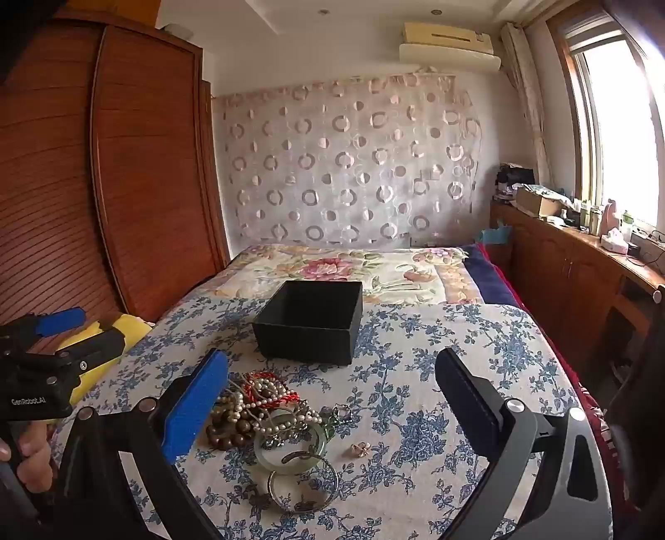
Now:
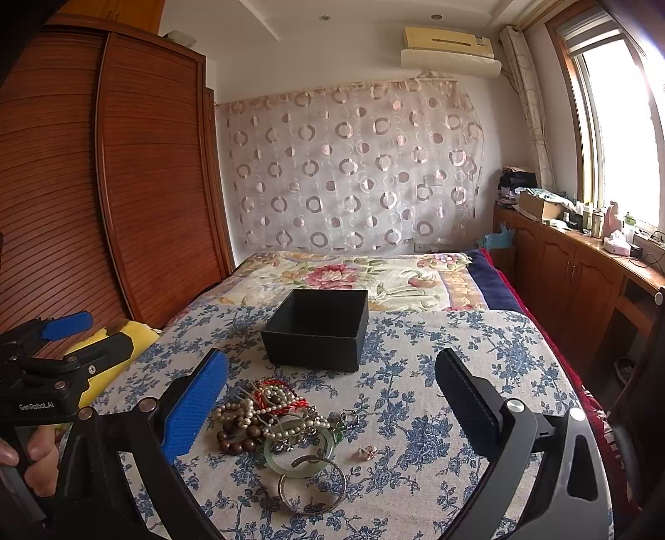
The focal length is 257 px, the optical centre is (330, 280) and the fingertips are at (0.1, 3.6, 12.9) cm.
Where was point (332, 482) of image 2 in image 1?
[324, 480]
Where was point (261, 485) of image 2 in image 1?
[251, 482]
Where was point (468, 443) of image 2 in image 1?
[465, 440]
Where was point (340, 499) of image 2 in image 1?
[332, 498]
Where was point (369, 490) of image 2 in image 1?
[362, 488]
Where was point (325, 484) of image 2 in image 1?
[316, 482]
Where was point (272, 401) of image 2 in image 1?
[263, 395]
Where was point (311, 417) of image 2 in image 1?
[302, 412]
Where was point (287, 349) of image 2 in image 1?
[279, 341]
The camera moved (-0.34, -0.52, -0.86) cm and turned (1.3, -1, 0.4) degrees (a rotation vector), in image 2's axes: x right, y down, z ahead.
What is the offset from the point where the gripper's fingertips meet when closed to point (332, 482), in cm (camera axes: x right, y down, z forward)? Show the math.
Same point in image 1: (324, 480)
Lens distortion: too large to triangulate
Depth by eye: about 17.7 cm
Right of the camera: about 0.1 cm
Down from the camera: about 18.2 cm
Offset = (right, down, depth) - fingertips = (0.1, 18.2, 17.7) - (0.1, 3.6, 12.9) = (0.0, 14.6, 4.8) cm
If I closed now, would that point be between the fingertips? no
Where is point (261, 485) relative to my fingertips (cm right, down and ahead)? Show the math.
Same point in image 1: (251, 482)
Lens distortion: too large to triangulate
Depth by eye: about 17.4 cm
Right of the camera: about -6.4 cm
Down from the camera: about 19.1 cm
Offset = (right, down, depth) - fingertips = (-6.4, 19.1, 17.4) - (0.1, 3.6, 12.9) = (-6.5, 15.5, 4.5) cm
If I closed now, would that point be between the fingertips? no
